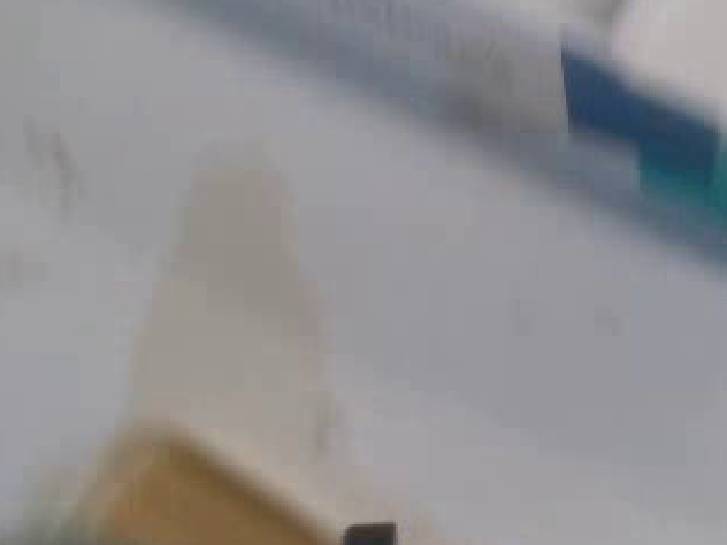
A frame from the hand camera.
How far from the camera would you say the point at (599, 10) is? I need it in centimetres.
45 centimetres
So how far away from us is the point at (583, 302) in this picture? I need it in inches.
17 inches
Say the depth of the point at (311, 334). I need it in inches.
17 inches
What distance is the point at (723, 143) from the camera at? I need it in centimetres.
37 centimetres
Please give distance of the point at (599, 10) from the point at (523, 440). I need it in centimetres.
14 centimetres
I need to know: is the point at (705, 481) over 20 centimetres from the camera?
Yep
